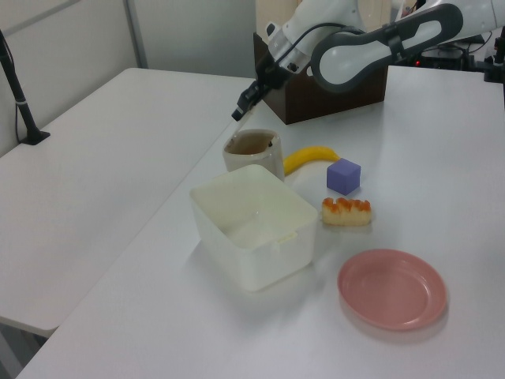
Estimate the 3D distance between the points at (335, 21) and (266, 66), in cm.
16.7
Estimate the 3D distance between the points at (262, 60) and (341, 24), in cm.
17.9
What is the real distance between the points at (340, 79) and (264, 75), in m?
0.198
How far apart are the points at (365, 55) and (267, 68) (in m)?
0.230
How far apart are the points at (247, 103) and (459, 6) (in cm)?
43.6
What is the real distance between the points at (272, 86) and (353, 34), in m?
0.202
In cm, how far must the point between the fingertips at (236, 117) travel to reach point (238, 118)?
1.2
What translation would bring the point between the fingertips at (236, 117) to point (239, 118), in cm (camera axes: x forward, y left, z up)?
-1.2, -0.8, -0.4
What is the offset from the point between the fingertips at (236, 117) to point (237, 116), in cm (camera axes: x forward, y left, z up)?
-1.6, -0.2, -0.1
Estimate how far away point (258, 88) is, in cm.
102.1
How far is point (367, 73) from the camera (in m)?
0.861
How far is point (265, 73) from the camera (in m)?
1.000
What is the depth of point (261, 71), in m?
1.005
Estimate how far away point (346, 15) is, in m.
0.907
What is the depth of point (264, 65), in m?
0.998
